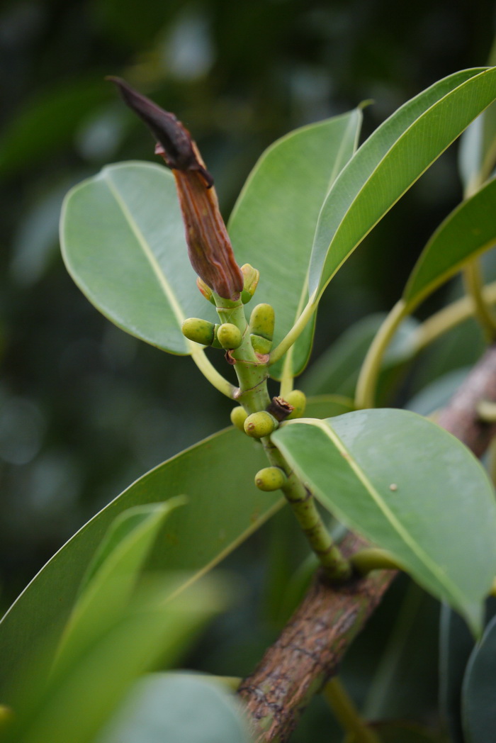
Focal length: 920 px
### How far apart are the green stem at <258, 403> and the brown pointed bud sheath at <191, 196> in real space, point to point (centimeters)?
7.7 cm

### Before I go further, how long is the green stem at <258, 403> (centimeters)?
10.7 cm

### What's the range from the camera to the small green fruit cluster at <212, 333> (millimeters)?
321 mm

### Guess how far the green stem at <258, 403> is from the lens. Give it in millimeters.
318 mm

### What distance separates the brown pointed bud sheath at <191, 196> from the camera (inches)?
11.1 in

